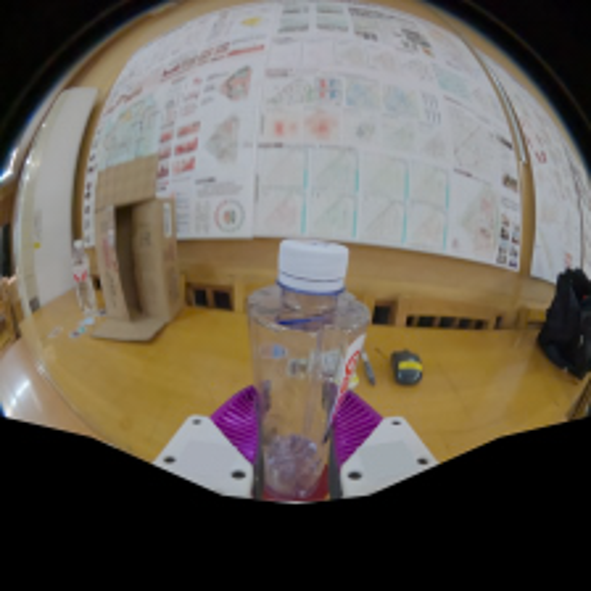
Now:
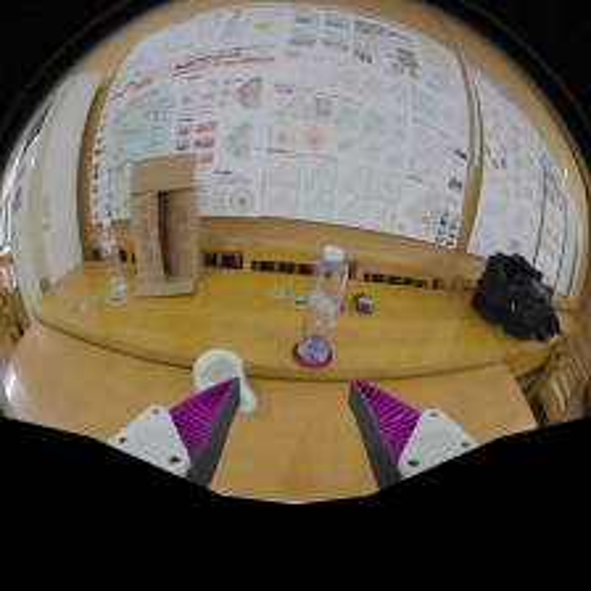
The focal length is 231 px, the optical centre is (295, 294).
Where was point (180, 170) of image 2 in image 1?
[141, 176]
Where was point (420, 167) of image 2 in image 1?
[468, 158]
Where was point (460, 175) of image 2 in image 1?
[512, 170]
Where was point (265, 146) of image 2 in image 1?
[256, 141]
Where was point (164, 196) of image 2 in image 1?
[129, 212]
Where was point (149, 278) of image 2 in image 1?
[114, 314]
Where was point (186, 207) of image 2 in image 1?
[149, 224]
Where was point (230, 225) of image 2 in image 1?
[219, 251]
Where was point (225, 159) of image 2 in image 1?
[209, 164]
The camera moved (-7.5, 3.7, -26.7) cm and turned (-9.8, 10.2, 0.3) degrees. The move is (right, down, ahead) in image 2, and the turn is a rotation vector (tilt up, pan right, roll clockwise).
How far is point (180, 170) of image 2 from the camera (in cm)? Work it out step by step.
Same point in image 1: (141, 176)
Lens distortion: too large to triangulate
Estimated depth ≈ 52.3 cm
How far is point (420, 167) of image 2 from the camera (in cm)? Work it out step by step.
Same point in image 1: (468, 158)
Lens distortion: too large to triangulate
Estimated depth ≈ 67.3 cm
